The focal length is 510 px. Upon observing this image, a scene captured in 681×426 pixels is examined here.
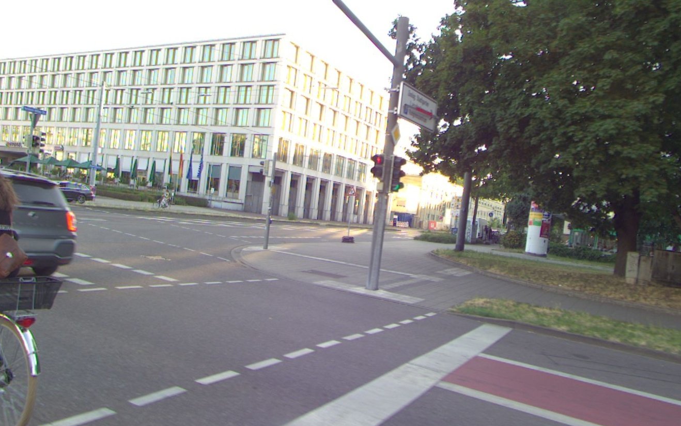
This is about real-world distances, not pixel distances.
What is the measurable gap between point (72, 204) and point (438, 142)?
12.0 m

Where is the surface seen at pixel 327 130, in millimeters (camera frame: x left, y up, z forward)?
(2031, 12103, 78154)

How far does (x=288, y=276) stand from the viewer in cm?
1311

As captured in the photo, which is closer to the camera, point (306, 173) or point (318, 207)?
point (306, 173)

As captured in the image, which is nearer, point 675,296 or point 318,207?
point 675,296

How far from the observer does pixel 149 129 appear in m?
78.3

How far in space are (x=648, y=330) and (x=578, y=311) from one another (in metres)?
1.39

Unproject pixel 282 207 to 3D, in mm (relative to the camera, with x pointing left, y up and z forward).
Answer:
(7879, 728, 69205)

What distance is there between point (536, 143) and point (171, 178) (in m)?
69.3

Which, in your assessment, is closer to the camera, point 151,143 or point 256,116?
point 256,116

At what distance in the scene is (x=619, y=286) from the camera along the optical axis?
17.0 meters

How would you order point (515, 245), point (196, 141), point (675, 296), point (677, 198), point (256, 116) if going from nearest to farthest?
point (677, 198) < point (675, 296) < point (515, 245) < point (256, 116) < point (196, 141)

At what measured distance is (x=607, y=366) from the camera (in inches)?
295

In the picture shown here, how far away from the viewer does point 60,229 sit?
278 inches

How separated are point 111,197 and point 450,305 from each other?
50.2 meters

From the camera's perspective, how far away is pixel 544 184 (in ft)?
57.1

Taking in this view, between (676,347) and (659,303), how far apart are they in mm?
6003

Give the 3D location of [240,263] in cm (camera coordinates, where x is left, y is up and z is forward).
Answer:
(293, -142, 1472)

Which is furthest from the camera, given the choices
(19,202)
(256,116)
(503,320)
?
(256,116)

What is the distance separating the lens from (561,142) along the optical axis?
12650mm

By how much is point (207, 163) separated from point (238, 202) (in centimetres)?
820

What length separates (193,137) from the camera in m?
73.7

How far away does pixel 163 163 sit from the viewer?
76.4 meters
